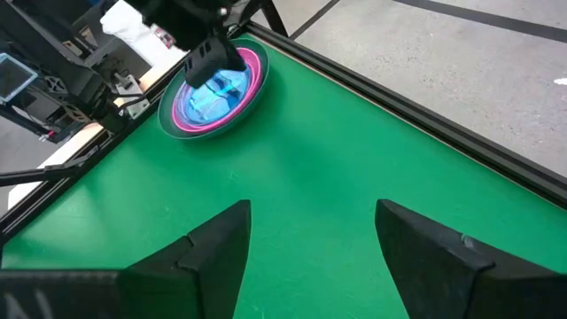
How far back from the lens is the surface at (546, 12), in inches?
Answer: Roughly 50.9in from the viewpoint.
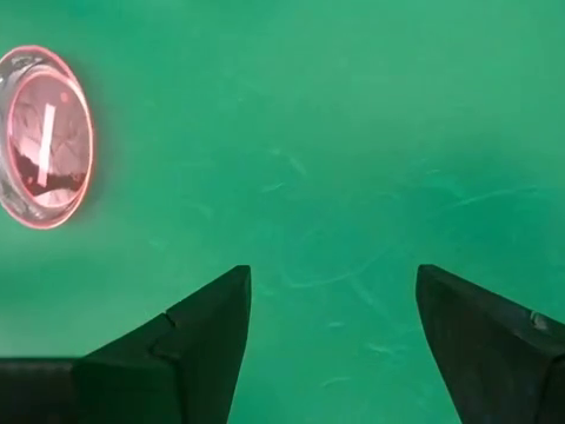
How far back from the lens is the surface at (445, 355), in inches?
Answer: Roughly 3.5in from the viewpoint.
